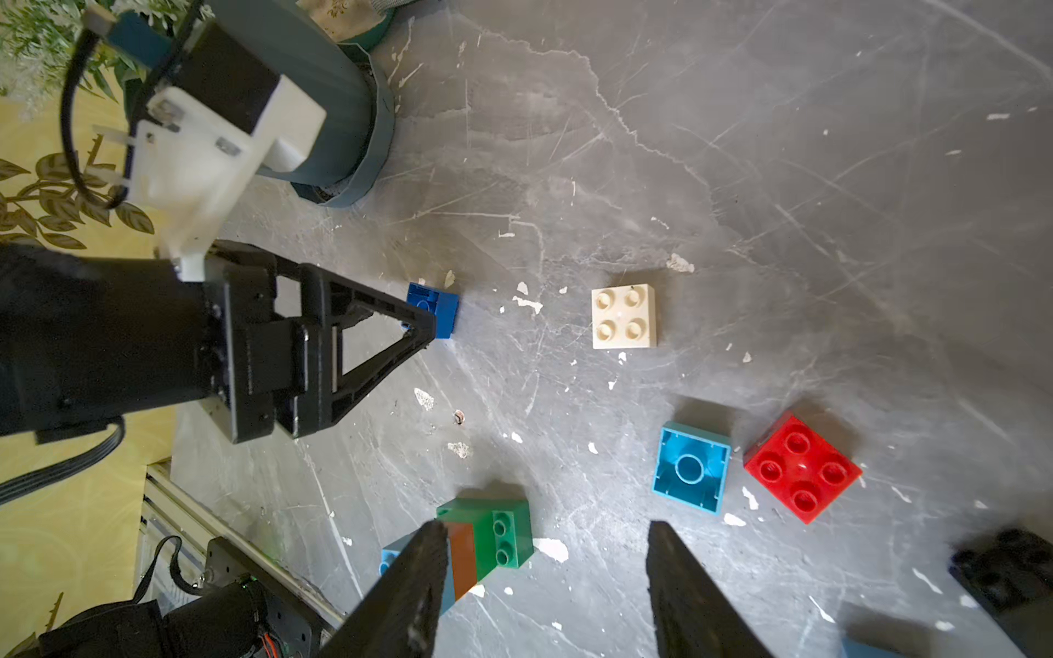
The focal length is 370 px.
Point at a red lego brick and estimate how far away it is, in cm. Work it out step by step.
Pixel: (798, 467)
Opposite edges: (774, 495), (824, 440)
Apparent span = √((824 − 774)² + (495 − 440)²) = 74 px
True span ≈ 3.1 cm
Distance from the camera = focal length × true span ÷ apparent span = 370 × 3.1 ÷ 74 = 15.5 cm
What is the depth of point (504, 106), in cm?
27.1
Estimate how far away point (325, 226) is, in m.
0.362
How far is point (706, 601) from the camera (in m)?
0.068
